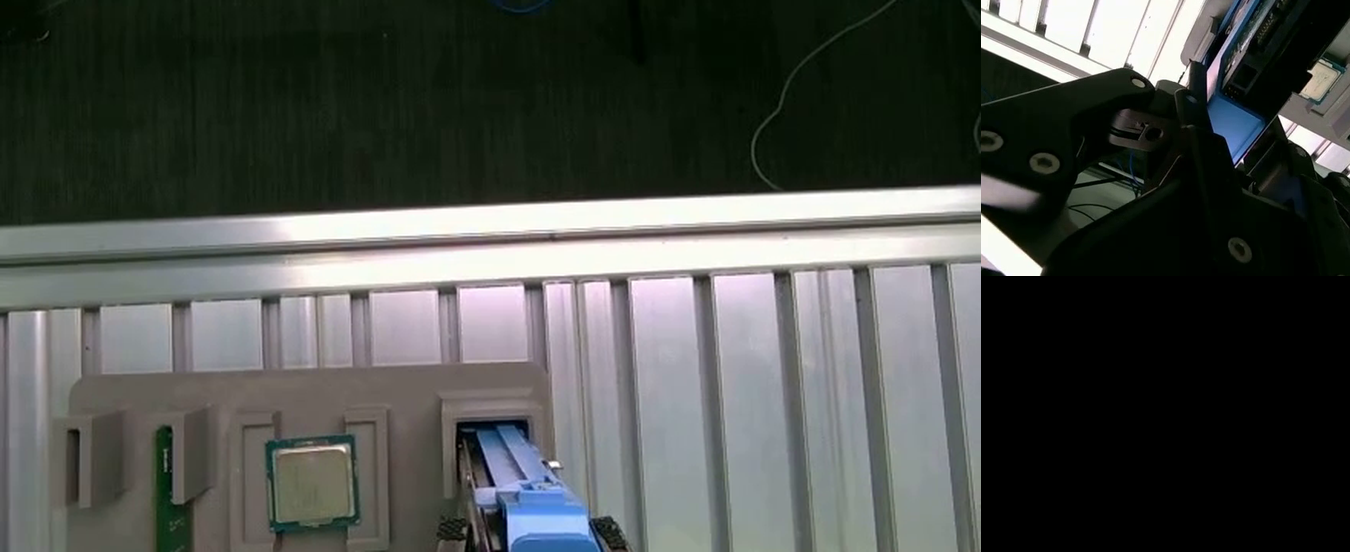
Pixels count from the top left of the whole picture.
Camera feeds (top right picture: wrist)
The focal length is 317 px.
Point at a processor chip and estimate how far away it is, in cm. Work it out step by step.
Pixel: (1319, 79)
Endpoints: (1306, 98), (1328, 67)
Apparent size = √((1328 − 1306)² + (98 − 67)²) = 38 px
True size ≈ 3.0 cm
Distance from the camera = focal length × true size / apparent size = 317 × 3.0 / 38 = 25.0 cm
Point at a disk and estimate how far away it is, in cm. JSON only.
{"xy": [1264, 16], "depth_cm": 10.5}
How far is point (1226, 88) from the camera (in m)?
0.11
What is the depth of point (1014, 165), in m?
0.06
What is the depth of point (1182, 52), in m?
0.26
